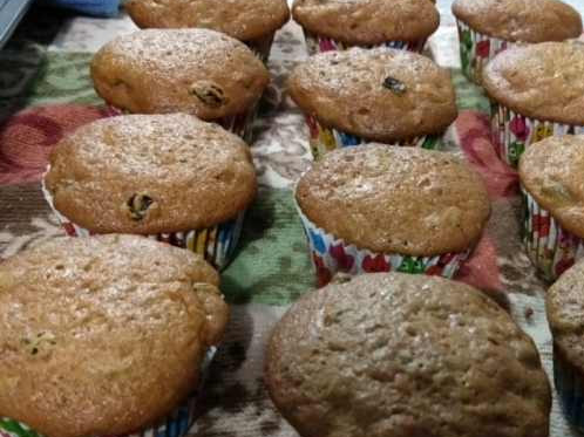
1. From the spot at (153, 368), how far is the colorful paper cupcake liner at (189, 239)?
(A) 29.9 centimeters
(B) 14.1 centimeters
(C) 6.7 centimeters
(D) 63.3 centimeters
C
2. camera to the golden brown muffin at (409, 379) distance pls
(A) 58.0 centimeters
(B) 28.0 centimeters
B
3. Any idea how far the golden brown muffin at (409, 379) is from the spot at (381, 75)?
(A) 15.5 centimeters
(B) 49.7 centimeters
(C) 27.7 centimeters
A
